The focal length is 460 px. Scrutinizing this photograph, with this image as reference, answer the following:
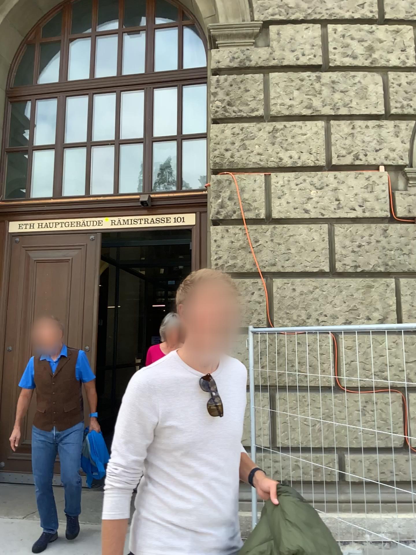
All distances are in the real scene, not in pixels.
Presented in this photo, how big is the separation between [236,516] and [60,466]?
2559mm

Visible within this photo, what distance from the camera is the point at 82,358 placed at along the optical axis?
382 cm

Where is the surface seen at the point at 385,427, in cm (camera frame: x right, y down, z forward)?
(152, 130, 396)

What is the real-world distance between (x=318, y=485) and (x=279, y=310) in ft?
4.99

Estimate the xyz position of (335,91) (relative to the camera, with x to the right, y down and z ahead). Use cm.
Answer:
(123, -179, 447)

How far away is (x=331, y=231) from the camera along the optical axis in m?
4.25

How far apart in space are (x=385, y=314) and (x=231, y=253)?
4.85 feet

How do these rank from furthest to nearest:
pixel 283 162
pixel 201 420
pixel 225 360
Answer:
1. pixel 283 162
2. pixel 225 360
3. pixel 201 420

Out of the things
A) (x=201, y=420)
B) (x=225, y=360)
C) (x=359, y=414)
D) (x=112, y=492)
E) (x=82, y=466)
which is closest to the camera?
(x=112, y=492)

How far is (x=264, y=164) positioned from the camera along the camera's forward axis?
4.38 metres

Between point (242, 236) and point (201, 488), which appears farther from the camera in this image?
point (242, 236)

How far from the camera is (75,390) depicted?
3.70 meters

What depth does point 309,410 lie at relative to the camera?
399 cm

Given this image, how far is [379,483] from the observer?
12.8ft

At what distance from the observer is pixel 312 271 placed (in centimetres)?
420

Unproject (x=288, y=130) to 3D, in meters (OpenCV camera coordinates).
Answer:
(0.76, -1.40, 4.43)

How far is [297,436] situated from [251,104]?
3108mm

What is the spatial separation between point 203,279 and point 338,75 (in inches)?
146

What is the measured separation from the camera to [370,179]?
4332 millimetres

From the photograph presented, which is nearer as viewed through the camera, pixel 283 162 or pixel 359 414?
pixel 359 414

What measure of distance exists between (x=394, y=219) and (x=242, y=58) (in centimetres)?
215

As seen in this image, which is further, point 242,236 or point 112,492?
point 242,236

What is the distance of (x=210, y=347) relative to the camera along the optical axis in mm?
1586
